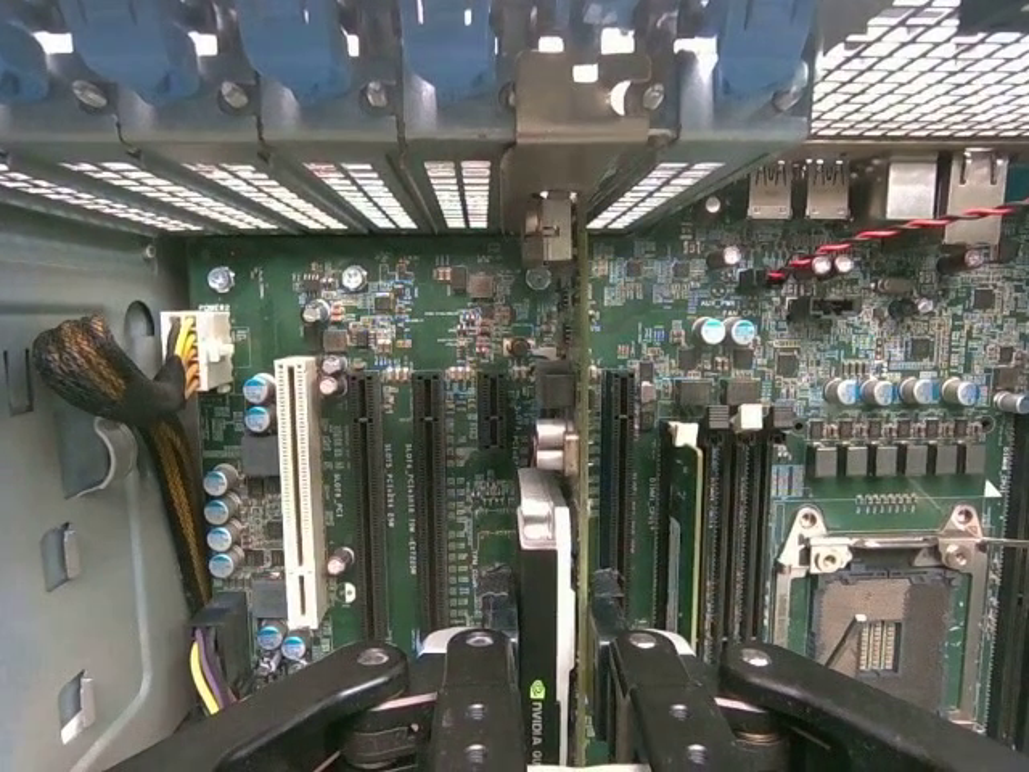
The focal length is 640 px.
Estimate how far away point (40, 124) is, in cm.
9.1
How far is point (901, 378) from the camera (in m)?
0.21
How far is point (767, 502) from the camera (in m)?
0.21
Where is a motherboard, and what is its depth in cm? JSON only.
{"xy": [798, 441], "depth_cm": 21.4}
